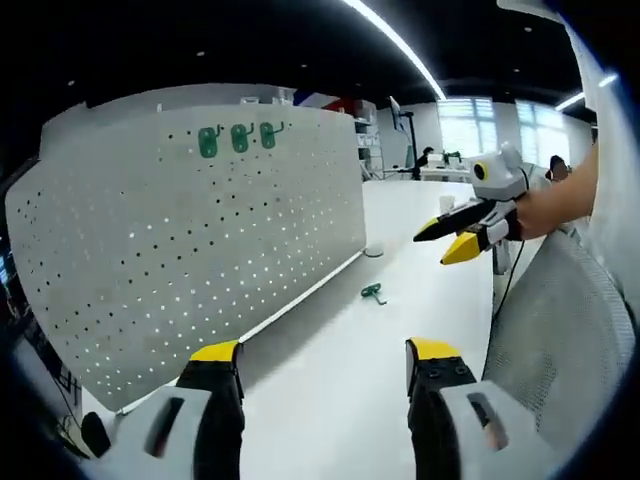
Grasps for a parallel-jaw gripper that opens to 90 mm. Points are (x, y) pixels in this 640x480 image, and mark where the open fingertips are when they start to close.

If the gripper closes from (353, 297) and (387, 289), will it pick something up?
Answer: Yes

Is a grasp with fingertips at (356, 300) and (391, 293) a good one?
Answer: No

